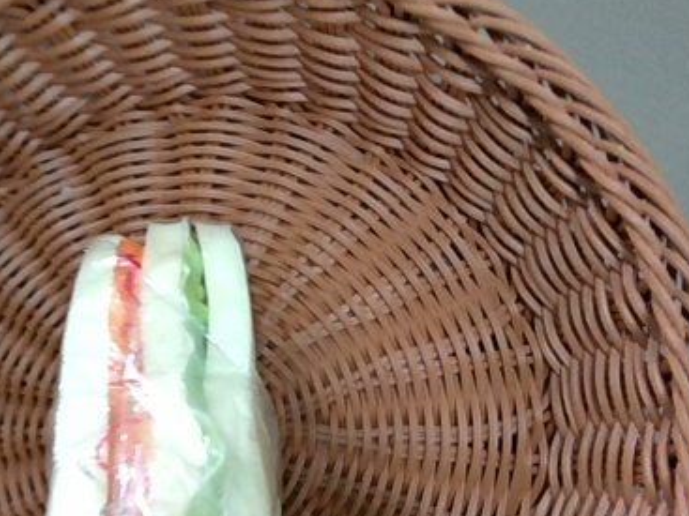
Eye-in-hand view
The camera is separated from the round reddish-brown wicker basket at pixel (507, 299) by 23.6 cm.
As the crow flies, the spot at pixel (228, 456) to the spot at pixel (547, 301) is 11.4 cm.
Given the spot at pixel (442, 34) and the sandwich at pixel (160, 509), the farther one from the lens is the spot at pixel (442, 34).
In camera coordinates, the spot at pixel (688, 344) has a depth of 19.3 cm.
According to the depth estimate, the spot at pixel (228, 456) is 15.8 cm from the camera.
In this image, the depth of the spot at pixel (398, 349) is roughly 23.5 cm.
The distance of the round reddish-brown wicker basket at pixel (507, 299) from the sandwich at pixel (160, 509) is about 13.4 cm.
